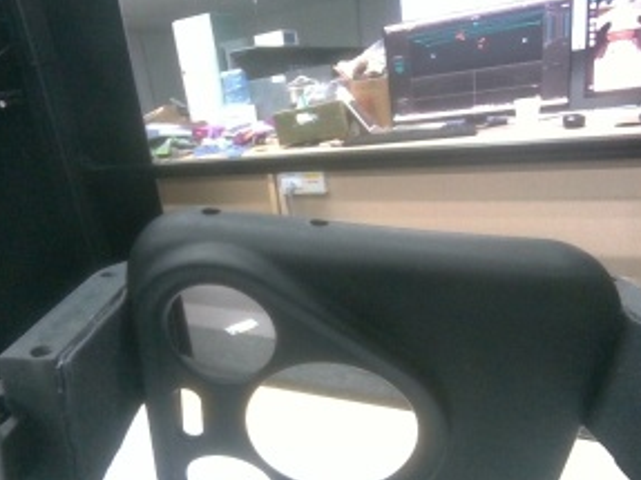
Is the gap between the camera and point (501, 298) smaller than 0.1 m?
Yes.

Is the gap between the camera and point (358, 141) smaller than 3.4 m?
Yes.

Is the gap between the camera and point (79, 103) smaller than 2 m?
Yes.

